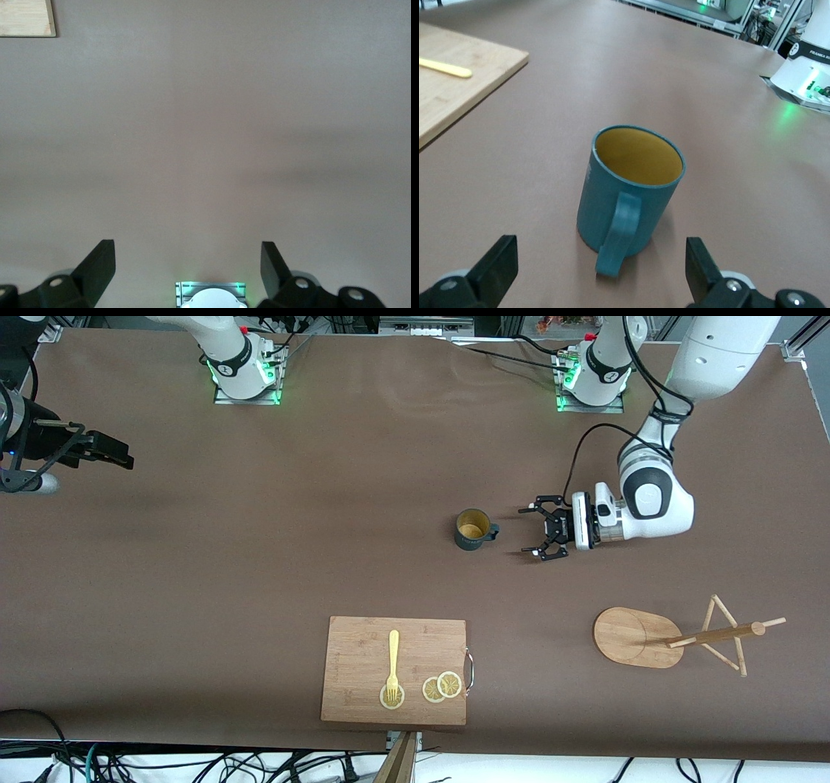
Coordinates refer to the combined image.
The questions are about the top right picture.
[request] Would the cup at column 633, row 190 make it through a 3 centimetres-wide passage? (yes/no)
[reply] No.
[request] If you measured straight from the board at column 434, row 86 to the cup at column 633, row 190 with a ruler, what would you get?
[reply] 32.8 centimetres.
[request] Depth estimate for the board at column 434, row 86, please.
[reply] 38.2 centimetres.
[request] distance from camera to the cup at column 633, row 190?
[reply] 21.1 centimetres.
